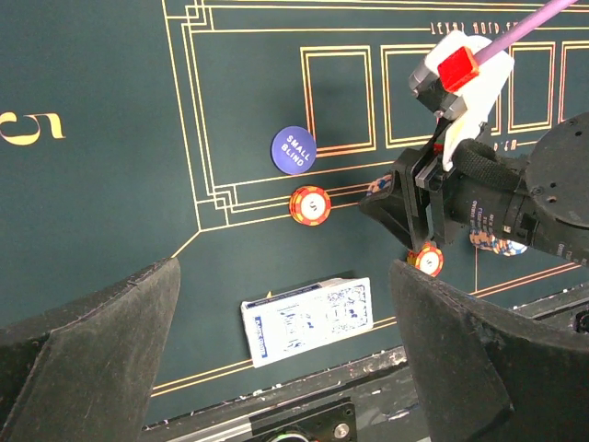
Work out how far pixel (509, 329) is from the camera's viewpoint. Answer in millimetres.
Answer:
75 millimetres
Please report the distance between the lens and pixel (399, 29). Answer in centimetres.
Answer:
38.2 centimetres
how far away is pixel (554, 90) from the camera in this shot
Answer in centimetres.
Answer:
47.1 centimetres
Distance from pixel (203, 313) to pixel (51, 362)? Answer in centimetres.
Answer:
30.1 centimetres
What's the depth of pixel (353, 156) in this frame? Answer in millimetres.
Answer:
390 millimetres
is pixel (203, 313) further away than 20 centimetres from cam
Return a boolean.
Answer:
true
